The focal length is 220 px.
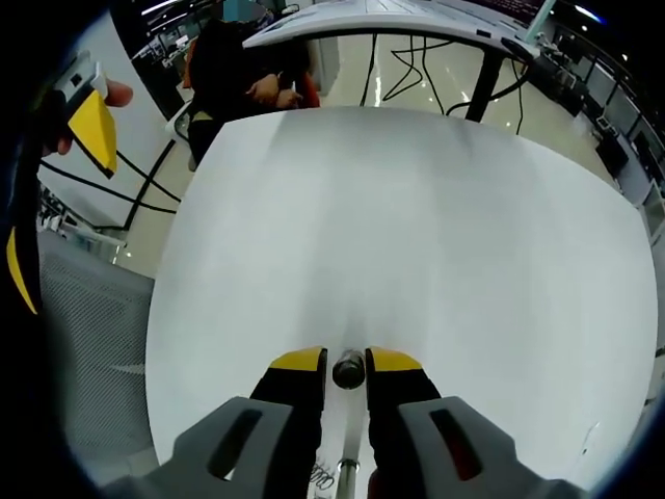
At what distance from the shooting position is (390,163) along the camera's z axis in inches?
7.94

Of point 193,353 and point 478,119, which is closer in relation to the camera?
point 193,353

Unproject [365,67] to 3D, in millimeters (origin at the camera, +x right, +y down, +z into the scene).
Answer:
(262, -2047, 1754)

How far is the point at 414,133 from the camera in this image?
21.8cm

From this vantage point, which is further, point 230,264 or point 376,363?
point 230,264

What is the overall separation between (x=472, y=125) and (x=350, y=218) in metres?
0.228

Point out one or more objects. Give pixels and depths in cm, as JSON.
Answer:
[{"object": "metal pin", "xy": [348, 372], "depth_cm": 9.2}]

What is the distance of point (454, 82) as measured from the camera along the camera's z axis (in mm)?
1596

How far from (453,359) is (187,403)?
234mm

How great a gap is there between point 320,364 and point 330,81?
215.1 cm

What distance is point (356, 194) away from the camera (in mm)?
190

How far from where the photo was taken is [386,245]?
0.171 meters

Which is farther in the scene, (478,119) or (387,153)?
(478,119)

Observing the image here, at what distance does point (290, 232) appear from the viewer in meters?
0.182

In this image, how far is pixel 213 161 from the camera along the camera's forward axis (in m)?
0.232

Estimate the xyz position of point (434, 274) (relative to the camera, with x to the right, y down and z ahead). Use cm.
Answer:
(7.2, 1.6, 15.9)

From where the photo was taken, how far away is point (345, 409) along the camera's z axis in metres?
0.129

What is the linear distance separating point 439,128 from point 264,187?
0.217 m
